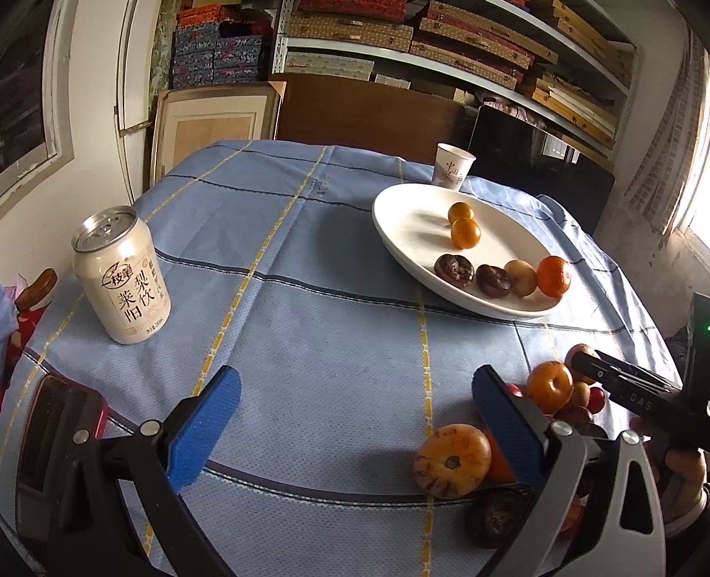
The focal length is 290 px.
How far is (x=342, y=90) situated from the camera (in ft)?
3.385

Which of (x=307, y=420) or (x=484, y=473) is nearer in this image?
(x=484, y=473)

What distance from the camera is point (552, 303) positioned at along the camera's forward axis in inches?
9.89

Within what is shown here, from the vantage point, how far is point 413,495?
0.137 metres

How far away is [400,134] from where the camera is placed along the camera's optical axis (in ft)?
3.773

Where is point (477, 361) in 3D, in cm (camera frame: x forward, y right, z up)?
(22.1, 10.4, -6.2)

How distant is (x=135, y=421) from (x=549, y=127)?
183.6 centimetres

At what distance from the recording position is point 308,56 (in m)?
0.951

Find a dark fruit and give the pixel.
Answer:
[497,517]

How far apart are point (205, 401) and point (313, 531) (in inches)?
4.10

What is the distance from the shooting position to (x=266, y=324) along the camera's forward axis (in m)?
0.213

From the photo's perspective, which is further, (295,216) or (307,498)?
(295,216)

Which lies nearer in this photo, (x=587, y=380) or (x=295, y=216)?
(x=587, y=380)

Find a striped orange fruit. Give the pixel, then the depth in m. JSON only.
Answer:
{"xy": [453, 462], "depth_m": 0.130}

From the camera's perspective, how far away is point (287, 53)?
0.933m

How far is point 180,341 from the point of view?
0.184 metres

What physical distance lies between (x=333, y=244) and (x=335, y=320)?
4.11 inches

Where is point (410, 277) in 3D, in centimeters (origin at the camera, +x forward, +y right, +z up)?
(28.5, 5.6, 1.1)

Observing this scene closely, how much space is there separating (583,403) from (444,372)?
0.471 ft
